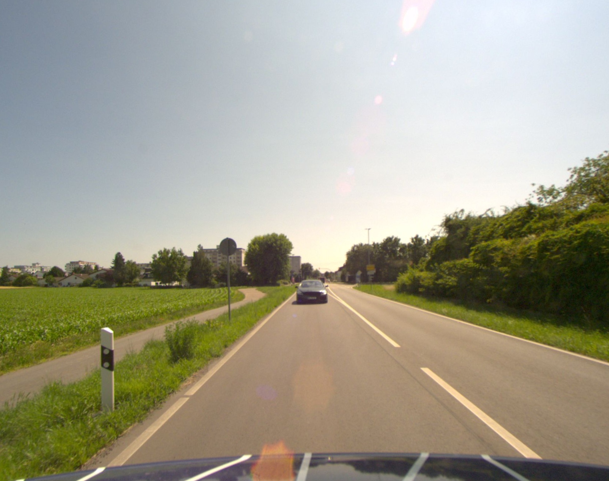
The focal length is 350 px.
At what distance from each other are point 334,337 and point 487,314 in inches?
287

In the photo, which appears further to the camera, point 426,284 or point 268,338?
point 426,284

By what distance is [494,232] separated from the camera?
17.5 m

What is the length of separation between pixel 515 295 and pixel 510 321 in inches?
93.2

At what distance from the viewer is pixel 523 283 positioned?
1223 cm

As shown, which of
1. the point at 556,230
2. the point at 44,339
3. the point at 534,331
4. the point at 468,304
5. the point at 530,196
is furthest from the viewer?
the point at 530,196

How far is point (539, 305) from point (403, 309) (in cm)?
651

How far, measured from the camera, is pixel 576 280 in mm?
9821

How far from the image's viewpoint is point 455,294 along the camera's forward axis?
17831 millimetres

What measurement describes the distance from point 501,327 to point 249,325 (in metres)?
7.69

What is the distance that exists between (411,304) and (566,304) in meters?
9.45

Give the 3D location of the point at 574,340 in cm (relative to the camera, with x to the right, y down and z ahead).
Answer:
(640, 237, 785)

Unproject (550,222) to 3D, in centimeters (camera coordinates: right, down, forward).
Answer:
(1008, -69, 1416)

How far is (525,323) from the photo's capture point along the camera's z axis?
10.8 m

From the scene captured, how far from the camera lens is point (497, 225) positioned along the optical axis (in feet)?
57.9

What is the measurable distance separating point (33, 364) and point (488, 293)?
16604 millimetres

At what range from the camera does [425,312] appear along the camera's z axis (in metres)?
15.5

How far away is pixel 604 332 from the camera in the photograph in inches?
326

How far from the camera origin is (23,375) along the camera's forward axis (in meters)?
8.40

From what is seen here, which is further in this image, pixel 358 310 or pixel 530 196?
pixel 530 196

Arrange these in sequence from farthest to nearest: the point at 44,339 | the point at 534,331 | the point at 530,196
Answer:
the point at 530,196 → the point at 44,339 → the point at 534,331

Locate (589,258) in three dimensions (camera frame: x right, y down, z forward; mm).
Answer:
(7779, 517, 9294)

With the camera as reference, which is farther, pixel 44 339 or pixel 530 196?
pixel 530 196
